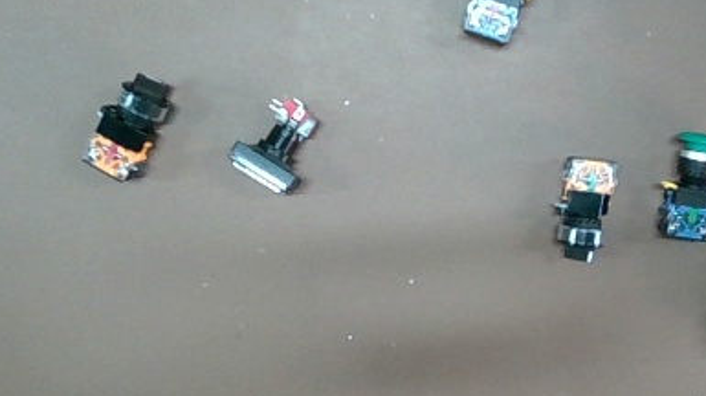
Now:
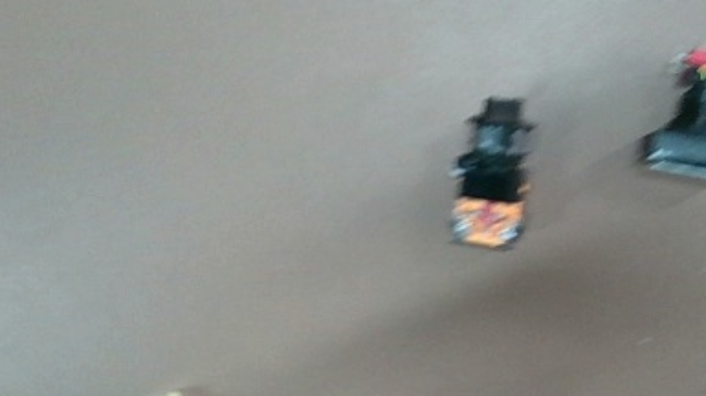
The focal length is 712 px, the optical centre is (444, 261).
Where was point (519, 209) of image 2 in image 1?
[139, 158]
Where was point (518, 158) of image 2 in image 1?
[152, 123]
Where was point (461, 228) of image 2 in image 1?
[92, 154]
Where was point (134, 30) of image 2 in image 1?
out of view
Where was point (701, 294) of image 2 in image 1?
[251, 266]
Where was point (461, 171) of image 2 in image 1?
[101, 114]
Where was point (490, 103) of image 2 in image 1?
[138, 77]
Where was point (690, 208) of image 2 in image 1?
[261, 204]
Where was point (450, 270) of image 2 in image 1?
[83, 183]
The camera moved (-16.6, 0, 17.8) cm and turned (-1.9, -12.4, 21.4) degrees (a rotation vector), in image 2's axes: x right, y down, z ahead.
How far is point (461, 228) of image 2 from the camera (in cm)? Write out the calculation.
Match in image 1: (92, 154)
Lens distortion: small
Corrected for the turn = (92, 154) rotated by (1.9, 12.4, -21.4) degrees = (247, 238)
Parallax in x = 247 − 461 = -214 px
Pixels from centre = 247 − 444 = -197 px
Depth = (focal length × move right − pixels from centre × move ahead) ÷ parallax = (712 × (-16.6) − (-197) × 17.8) ÷ (-214) = (-11819.2 − (-3506.6)) ÷ (-214) = -8312.6 ÷ (-214) = 38.8 cm
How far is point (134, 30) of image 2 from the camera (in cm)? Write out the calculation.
Match in image 1: out of view, so can't triangulate
Depth ≈ 39.7 cm
